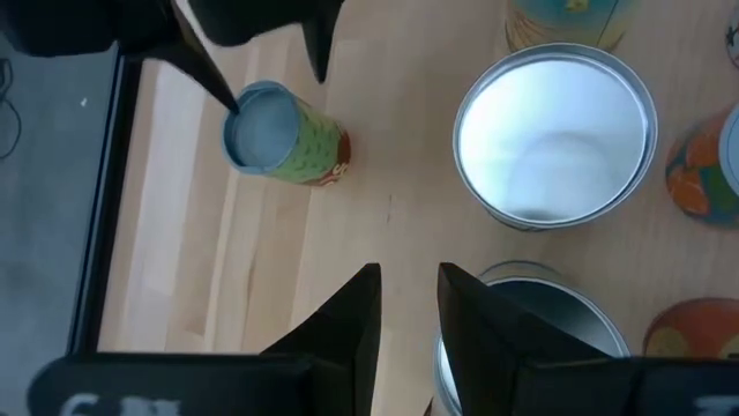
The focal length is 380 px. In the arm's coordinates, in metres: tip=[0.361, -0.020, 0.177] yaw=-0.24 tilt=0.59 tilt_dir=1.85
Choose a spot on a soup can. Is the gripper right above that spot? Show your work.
Soup can: pixel (555, 139)
Going straight down, the gripper lands at: (464, 272)
Offset right in the image ≈ 0.048 m
Offset up in the image ≈ 0.049 m
Image right, in the arm's axes = (cos(yaw), sin(yaw)) = (cos(-0.24), sin(-0.24)) = (0.971, -0.238)
Image up, in the arm's axes = (-sin(yaw), cos(yaw)) = (0.238, 0.971)
Move = offset right × image right + offset up × image up = 0.048 × (0.971, -0.238) + 0.049 × (0.238, 0.971) = (0.058, 0.036) m
New position = tip + move = (0.361, -0.020) + (0.058, 0.036) = (0.419, 0.016) m
Distance to move = √(0.058² + 0.036²) = 0.068 m
Lined up (within 0.02 m)? 0.068 ≥ 0.02, so no
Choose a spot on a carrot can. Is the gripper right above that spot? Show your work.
Carrot can: pixel (701, 172)
Going straight down, the gripper lands at: (464, 272)
Offset right in the image ≈ 0.116 m
Offset up in the image ≈ 0.045 m
Image right, in the arm's axes = (cos(yaw), sin(yaw)) = (cos(-0.24), sin(-0.24)) = (0.971, -0.238)
Image up, in the arm's axes = (-sin(yaw), cos(yaw)) = (0.238, 0.971)
Move = offset right × image right + offset up × image up = 0.116 × (0.971, -0.238) + 0.045 × (0.238, 0.971) = (0.123, 0.016) m
New position = tip + move = (0.361, -0.020) + (0.123, 0.016) = (0.484, -0.004) m
Distance to move = √(0.123² + 0.016²) = 0.124 m
Lined up (within 0.02 m)? 0.124 ≥ 0.02, so no
